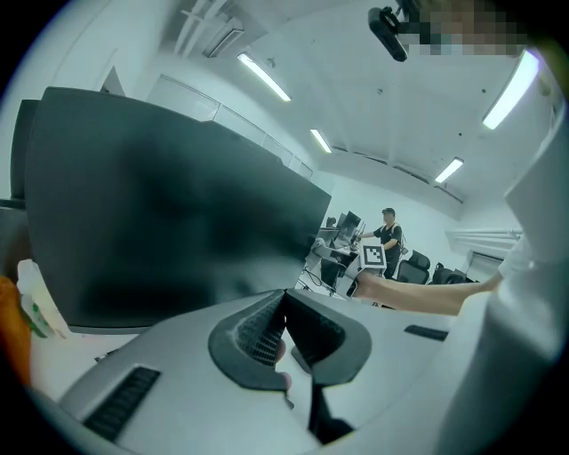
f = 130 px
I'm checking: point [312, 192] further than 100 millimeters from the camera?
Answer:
Yes.
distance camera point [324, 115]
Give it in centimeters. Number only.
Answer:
301.3
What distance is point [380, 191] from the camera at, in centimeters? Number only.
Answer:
368.2
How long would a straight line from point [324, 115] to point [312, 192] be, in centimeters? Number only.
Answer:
417.5
